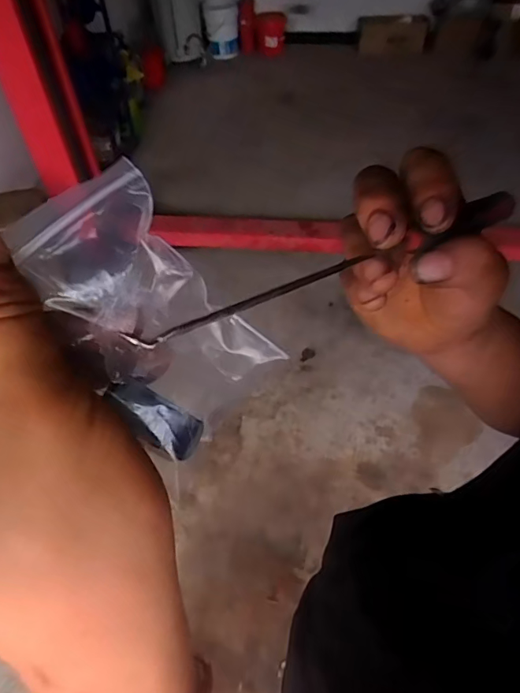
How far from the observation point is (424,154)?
231mm

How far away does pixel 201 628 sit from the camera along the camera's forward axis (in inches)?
50.49

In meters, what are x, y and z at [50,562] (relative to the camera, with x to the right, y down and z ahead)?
(-0.049, 0.050, 0.106)

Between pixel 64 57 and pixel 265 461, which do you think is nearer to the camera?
pixel 265 461

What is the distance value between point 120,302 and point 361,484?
1567 mm

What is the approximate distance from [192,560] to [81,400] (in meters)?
1.378

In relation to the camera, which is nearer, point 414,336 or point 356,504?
point 414,336

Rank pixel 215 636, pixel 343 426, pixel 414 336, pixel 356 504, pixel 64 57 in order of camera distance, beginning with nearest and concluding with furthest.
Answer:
pixel 414 336 → pixel 215 636 → pixel 356 504 → pixel 343 426 → pixel 64 57

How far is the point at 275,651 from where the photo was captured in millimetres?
1289

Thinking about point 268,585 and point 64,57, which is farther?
point 64,57

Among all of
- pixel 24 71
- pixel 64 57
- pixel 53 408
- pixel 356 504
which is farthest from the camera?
pixel 64 57

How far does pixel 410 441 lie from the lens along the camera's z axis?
1684mm

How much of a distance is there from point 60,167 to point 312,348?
155.6 centimetres

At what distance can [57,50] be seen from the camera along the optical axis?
2131 millimetres

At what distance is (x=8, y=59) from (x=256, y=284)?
1.418 meters

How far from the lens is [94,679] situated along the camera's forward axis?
11.3 centimetres

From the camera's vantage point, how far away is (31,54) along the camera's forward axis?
1.891 meters

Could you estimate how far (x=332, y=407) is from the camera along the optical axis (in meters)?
1.735

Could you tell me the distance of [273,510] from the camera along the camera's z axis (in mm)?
1470

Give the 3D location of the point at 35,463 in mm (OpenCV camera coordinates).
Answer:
(-54, 28, 108)

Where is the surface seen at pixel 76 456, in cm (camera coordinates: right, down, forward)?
(-4.6, 2.7, 11.3)

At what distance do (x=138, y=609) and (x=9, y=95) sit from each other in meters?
2.458

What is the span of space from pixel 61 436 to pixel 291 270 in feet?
7.618
